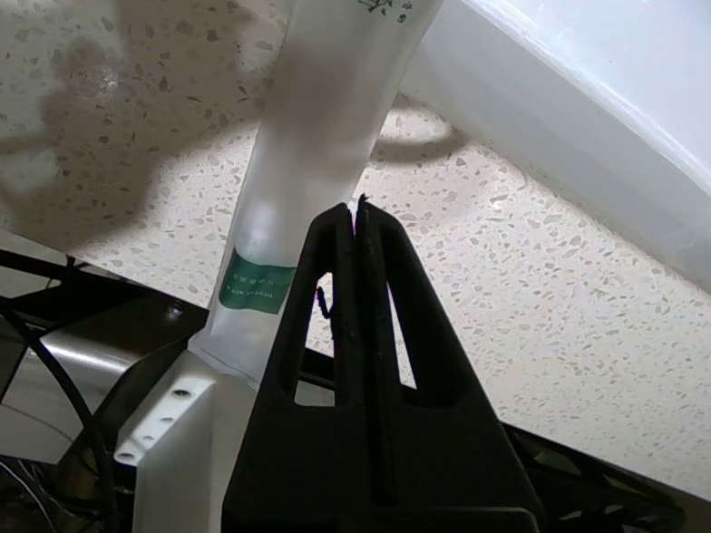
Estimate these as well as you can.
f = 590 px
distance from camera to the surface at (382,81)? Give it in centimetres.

Roughly 16.4 cm from the viewpoint.

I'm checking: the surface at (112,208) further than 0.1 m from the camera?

Yes

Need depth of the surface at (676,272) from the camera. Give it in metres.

The depth is 0.263 m.

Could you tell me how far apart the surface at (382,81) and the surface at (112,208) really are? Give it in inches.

Best guess: 4.4 in.

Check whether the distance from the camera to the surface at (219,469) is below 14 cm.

No

